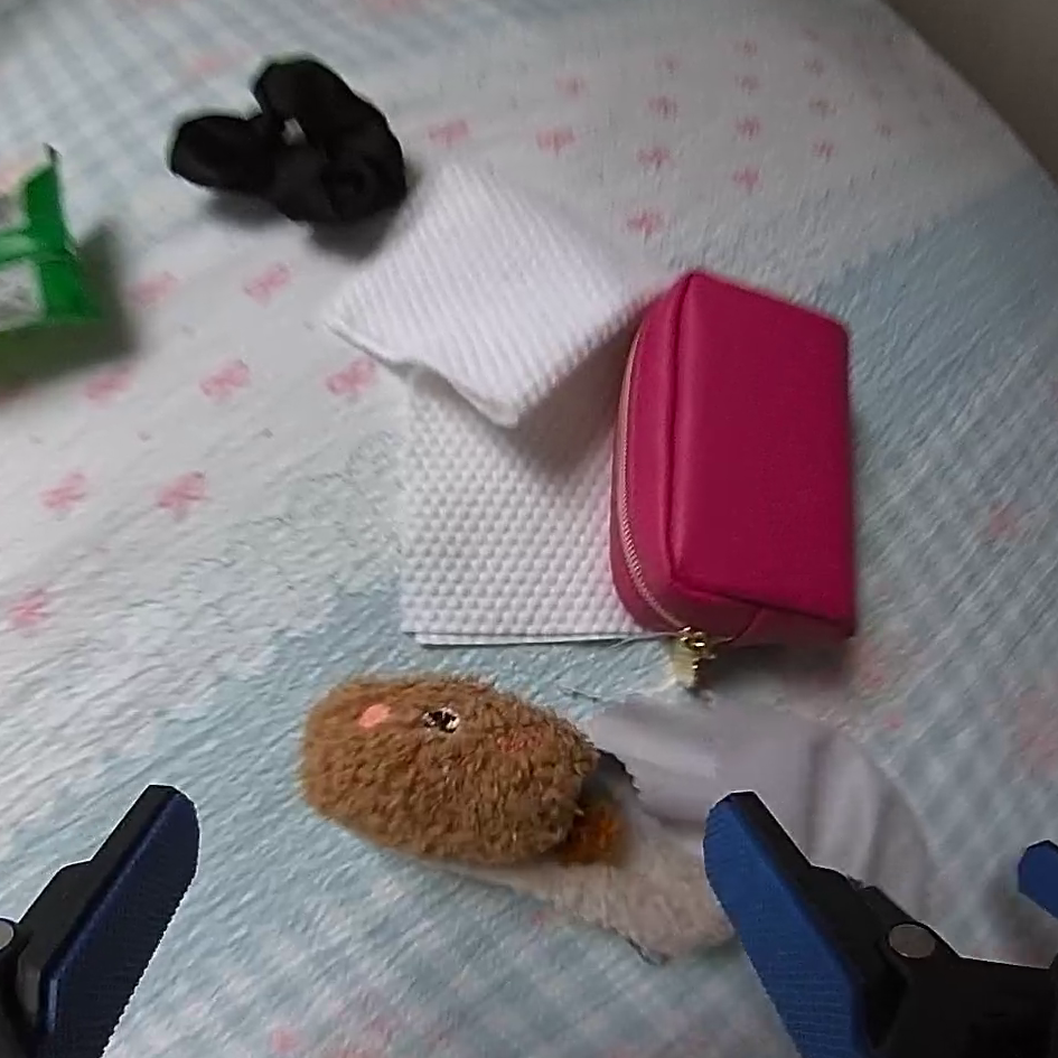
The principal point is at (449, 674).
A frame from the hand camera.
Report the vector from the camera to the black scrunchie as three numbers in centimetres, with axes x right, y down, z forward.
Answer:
(-4.2, -14.6, 18.0)
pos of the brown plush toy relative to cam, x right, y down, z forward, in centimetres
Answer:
(0.0, 3.2, 13.8)
